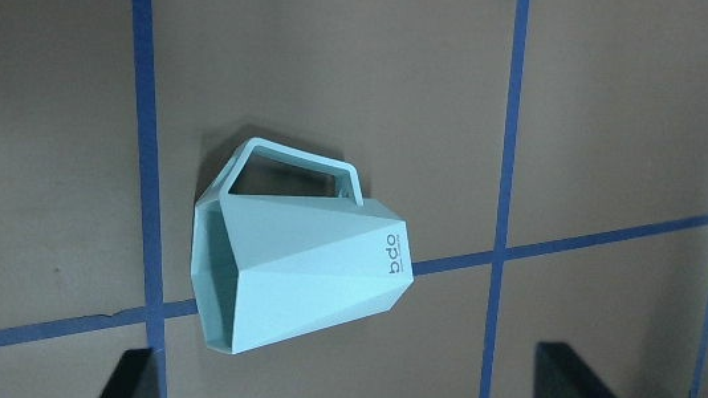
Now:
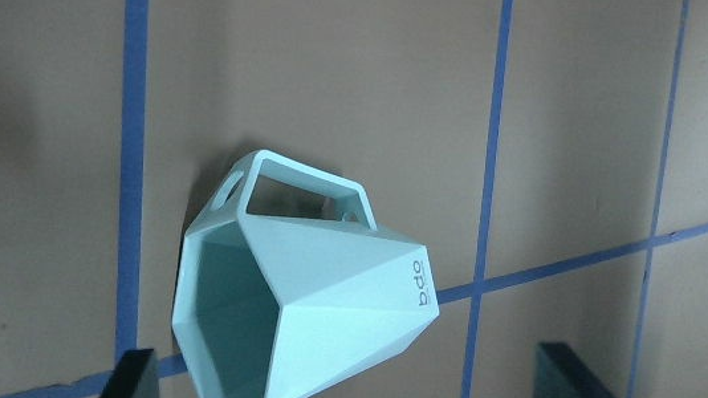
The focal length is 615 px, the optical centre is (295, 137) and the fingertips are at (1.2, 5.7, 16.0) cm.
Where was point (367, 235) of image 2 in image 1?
[346, 211]
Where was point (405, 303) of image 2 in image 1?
[373, 270]
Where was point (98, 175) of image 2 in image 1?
[121, 160]
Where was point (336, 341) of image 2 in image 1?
[296, 300]
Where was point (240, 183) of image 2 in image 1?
[229, 168]
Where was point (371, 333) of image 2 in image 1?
[335, 295]
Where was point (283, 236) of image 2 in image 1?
[255, 213]
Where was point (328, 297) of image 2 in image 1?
[286, 265]
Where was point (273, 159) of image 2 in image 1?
[265, 146]
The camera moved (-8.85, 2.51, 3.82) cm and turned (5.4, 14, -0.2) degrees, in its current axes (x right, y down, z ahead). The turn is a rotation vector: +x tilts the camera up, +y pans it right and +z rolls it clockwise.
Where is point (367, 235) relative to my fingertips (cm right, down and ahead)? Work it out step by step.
Same point in image 1: (346, 211)
Lens distortion: small
With the camera's turn undone = (346, 211) rotated by (-5.4, -14, 0.2) degrees = (194, 272)
Disparity in x = 194 - 367 = -173 px
Pixels from centre = 194 - 295 = -101 px
Depth = (focal length × move right - pixels from centre × move ahead) / disparity = (615 × (-8.85) - (-101) × 3.82) / (-173) = (-5442.75 - (-385.82)) / (-173) = -5056.93 / (-173) = 29.2 cm
Right of the camera = (x - centre x) × depth / focal length = (367 - 295) × 29.2 / 615 = 3.4 cm
Down from the camera = (y - centre y) × depth / focal length = (235 - 137) × 29.2 / 615 = 4.7 cm
Offset = (right, down, depth) - fingertips = (3.4, 4.7, 29.2) - (1.2, 5.7, 16.0) = (2.2, -1.0, 13.2) cm
Between the fingers? no
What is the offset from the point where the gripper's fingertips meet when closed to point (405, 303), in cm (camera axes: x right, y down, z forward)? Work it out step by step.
Same point in image 1: (373, 270)
Lens distortion: small
With the camera's turn undone = (373, 270) rotated by (-5.4, -14, 0.2) degrees = (221, 332)
Disparity in x = 221 - 405 = -184 px
Pixels from centre = 221 - 295 = -74 px
Depth = (focal length × move right - pixels from centre × move ahead) / disparity = (615 × (-8.85) - (-74) × 3.82) / (-184) = (-5442.75 - (-282.68)) / (-184) = -5160.07 / (-184) = 28.0 cm
Right of the camera = (x - centre x) × depth / focal length = (405 - 295) × 28.0 / 615 = 5.0 cm
Down from the camera = (y - centre y) × depth / focal length = (303 - 137) × 28.0 / 615 = 7.6 cm
Offset = (right, down, depth) - fingertips = (5.0, 7.6, 28.0) - (1.2, 5.7, 16.0) = (3.8, 1.9, 12.0) cm
Between the fingers? no
